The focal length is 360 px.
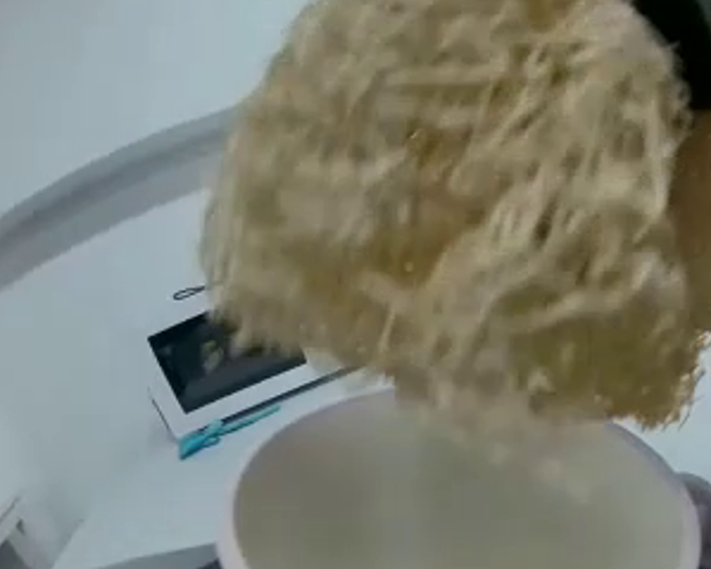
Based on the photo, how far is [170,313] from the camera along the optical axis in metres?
0.67

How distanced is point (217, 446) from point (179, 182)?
83.9 cm

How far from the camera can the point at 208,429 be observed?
64.4cm

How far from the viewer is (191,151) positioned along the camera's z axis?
112.1cm

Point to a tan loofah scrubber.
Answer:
(467, 174)

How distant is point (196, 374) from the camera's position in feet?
2.21

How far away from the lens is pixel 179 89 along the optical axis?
0.98 metres

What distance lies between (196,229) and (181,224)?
47 millimetres

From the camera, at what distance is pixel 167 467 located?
0.59 meters

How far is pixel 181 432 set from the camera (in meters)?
0.66

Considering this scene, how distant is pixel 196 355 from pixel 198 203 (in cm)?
61.4

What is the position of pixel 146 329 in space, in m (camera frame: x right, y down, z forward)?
(-0.393, 0.070, 0.658)

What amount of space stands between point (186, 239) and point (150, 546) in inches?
36.10

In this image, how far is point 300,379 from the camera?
2.288ft

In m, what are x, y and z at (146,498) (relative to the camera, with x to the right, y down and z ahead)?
(-0.352, 0.315, 0.494)
